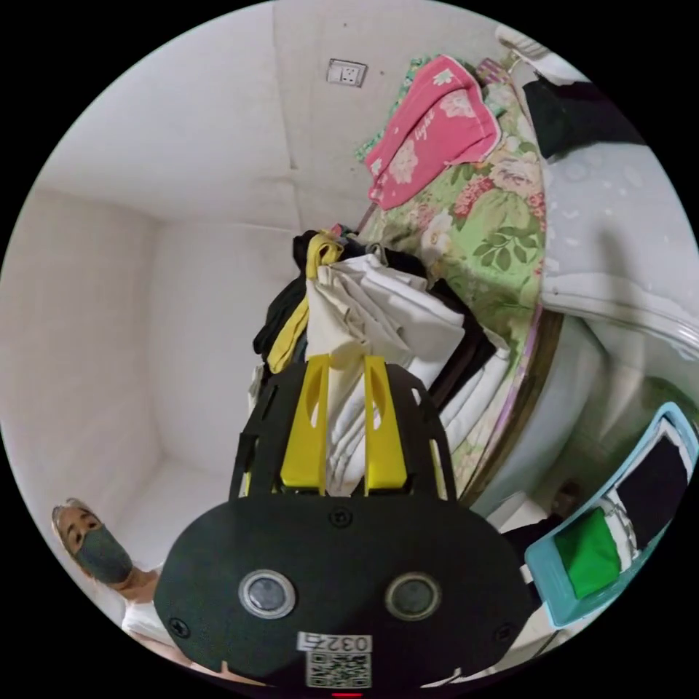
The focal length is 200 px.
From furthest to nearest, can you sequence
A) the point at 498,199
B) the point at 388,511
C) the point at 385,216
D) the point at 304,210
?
1. the point at 304,210
2. the point at 385,216
3. the point at 498,199
4. the point at 388,511

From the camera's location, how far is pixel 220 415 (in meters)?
1.884

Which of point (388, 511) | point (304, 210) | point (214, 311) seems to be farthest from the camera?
point (214, 311)

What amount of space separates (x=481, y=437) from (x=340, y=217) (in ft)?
4.853

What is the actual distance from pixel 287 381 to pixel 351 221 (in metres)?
1.516

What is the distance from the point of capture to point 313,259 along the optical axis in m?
0.296

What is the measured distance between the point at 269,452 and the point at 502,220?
334 millimetres

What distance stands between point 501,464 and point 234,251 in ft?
7.087

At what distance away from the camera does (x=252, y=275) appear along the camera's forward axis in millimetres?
1651

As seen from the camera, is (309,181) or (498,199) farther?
(309,181)

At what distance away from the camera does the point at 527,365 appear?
182mm

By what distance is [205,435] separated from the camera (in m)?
1.901

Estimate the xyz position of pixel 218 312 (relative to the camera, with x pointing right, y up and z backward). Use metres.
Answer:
(-1.229, 0.411, -1.656)

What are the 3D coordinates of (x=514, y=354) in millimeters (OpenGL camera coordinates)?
(193, 1, -194)

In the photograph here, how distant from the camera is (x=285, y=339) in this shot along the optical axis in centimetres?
42.9

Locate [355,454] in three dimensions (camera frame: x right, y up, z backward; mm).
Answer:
(7, -121, -234)

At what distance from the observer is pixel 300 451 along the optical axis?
0.066m

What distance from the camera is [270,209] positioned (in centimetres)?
120.8

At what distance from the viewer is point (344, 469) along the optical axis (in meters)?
0.254

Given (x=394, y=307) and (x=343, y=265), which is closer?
(x=394, y=307)

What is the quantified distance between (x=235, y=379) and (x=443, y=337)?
6.794ft

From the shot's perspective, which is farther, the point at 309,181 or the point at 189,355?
the point at 189,355

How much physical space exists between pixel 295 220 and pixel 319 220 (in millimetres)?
216
